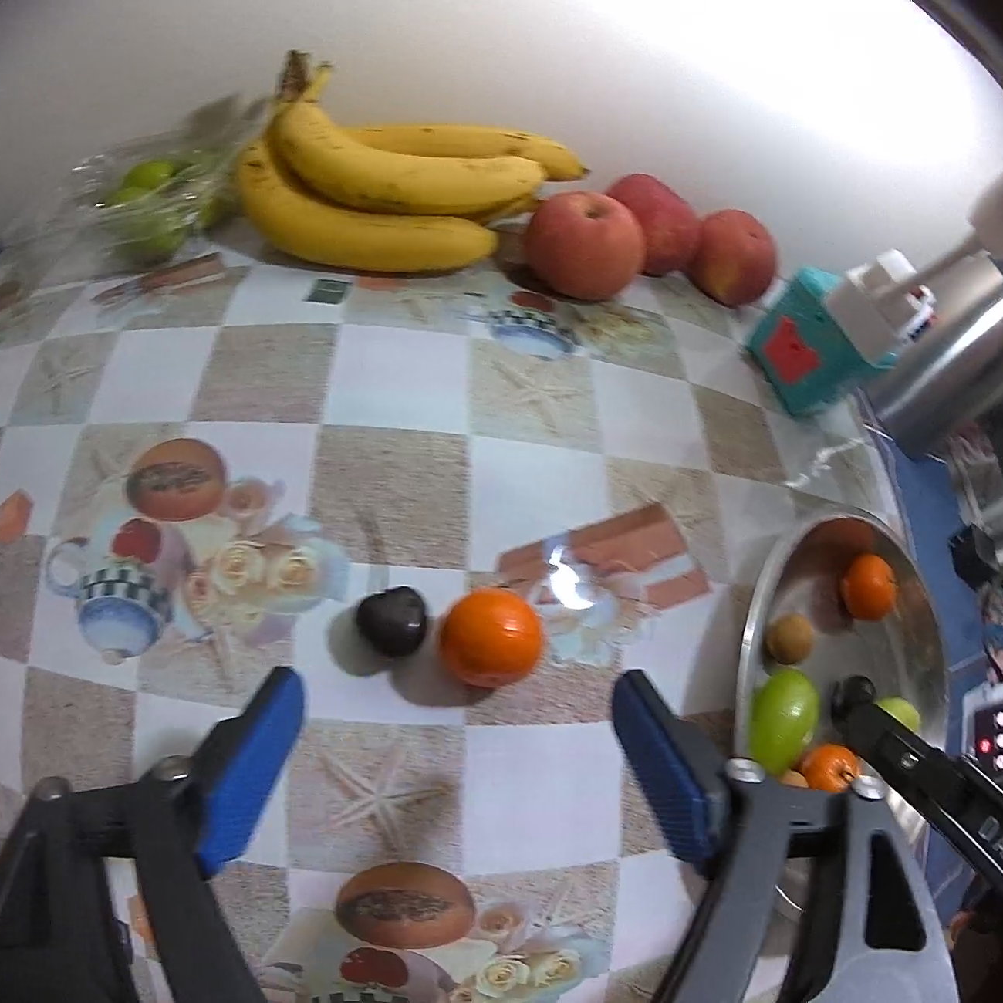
Checking the steel bowl against the dark fruit near [391, 618], the one with less depth is the dark fruit.
In camera coordinates, the orange near [490, 642] has a depth of 6.0 in.
The span of the orange near [490, 642] from edge to edge is 1.4 in.
